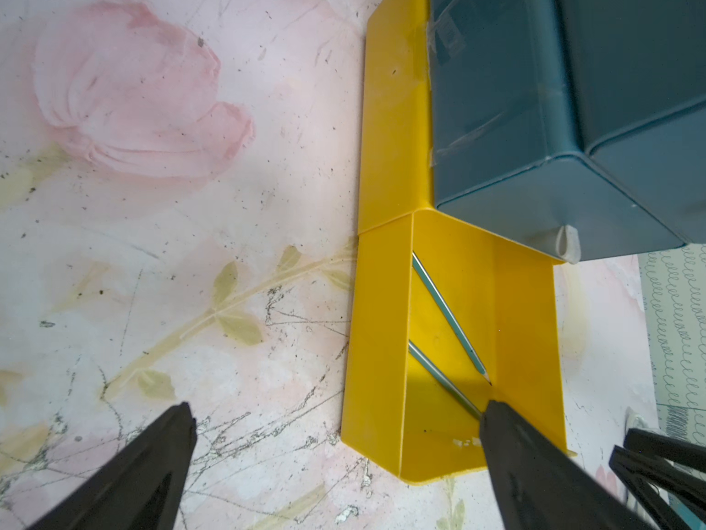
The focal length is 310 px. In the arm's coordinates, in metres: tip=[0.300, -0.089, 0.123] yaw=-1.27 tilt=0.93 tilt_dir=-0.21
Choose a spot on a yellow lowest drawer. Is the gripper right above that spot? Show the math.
Yellow lowest drawer: pixel (517, 326)
Going straight down, the gripper lands at: (238, 390)
Offset right in the image ≈ 0.257 m
Offset up in the image ≈ 0.042 m
Image right, in the arm's axes = (cos(yaw), sin(yaw)) = (cos(-1.27), sin(-1.27)) = (0.296, -0.955)
Image up, in the arm's axes = (-sin(yaw), cos(yaw)) = (0.955, 0.296)
Move = offset right × image right + offset up × image up = 0.257 × (0.296, -0.955) + 0.042 × (0.955, 0.296) = (0.116, -0.233) m
Target = tip + move = (0.300, -0.089) + (0.116, -0.233) = (0.416, -0.322) m
Distance to move = √(0.116² + (-0.233)²) = 0.260 m
Lined up (within 0.02 m)? 0.260 ≥ 0.02, so no
